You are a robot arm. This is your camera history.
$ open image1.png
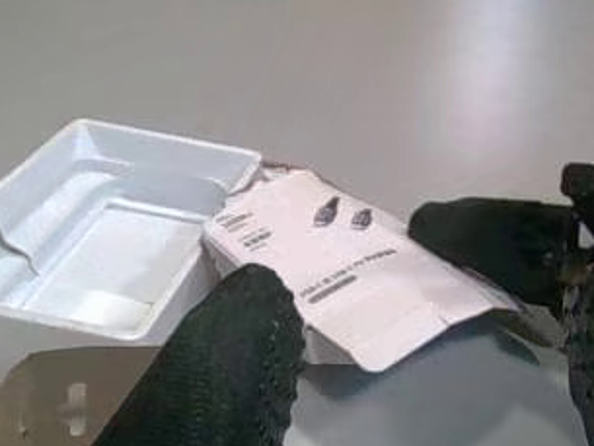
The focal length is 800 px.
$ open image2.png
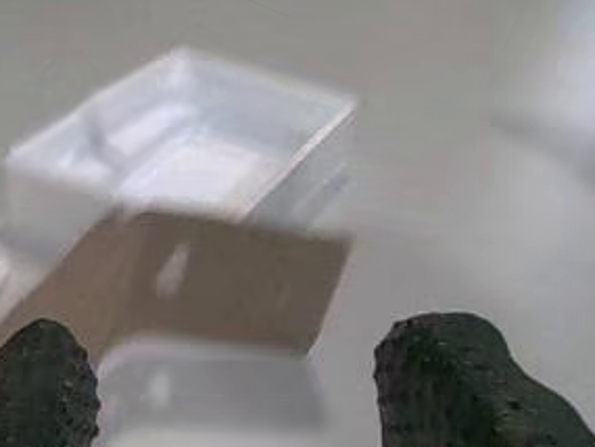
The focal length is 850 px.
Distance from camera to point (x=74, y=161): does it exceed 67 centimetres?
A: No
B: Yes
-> A
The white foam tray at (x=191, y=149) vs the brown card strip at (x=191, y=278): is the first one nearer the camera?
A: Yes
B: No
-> B
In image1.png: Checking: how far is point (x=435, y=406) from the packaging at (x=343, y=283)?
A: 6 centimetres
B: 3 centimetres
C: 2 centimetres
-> A
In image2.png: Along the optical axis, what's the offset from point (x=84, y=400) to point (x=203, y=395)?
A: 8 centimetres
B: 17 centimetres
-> B
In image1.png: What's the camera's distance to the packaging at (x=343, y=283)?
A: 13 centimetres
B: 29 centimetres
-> B
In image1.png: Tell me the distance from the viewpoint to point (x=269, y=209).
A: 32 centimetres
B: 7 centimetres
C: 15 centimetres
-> A
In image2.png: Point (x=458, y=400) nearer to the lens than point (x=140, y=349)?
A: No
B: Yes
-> B
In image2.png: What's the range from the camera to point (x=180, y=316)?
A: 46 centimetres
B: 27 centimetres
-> B
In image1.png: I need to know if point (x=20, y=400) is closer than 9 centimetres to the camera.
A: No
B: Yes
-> A
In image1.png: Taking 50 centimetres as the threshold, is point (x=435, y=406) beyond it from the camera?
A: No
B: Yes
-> A
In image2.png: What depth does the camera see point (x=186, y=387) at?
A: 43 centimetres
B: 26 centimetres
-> B
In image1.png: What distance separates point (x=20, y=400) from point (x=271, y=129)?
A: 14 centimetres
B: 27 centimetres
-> B
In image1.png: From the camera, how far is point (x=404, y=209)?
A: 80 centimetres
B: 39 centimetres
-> B
